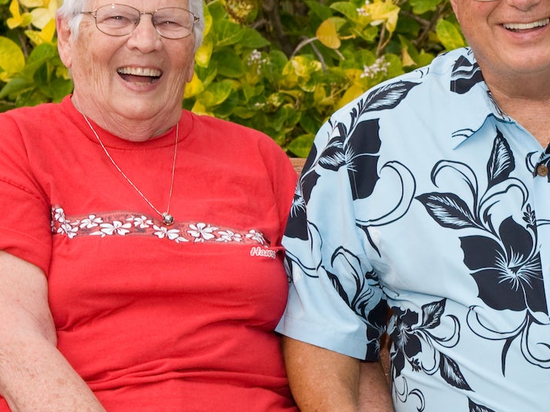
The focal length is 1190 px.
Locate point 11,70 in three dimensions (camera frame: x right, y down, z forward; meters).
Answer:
(-0.69, -0.36, 3.21)

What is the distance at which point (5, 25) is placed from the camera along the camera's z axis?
3.63 metres

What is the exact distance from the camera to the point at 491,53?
2506 mm

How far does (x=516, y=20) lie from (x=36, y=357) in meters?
1.19

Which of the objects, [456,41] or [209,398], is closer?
[209,398]

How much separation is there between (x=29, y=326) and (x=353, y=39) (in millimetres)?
1474

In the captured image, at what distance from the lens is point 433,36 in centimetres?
365

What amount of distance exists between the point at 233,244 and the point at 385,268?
13.1 inches

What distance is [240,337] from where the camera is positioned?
2533 millimetres

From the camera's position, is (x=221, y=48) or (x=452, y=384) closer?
(x=452, y=384)

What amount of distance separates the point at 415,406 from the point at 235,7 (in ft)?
4.32

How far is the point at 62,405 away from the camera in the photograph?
232 centimetres

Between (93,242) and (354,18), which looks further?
(354,18)

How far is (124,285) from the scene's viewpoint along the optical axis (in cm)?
248

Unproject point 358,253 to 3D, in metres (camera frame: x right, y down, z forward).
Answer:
(0.18, 0.10, 2.54)

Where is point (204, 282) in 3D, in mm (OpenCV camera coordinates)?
(-145, 161, 2502)

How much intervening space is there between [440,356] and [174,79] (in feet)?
2.78

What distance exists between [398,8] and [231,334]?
115 centimetres

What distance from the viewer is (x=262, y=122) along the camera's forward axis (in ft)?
11.1

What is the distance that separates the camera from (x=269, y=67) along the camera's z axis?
3.26 metres

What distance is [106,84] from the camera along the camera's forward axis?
2630 millimetres
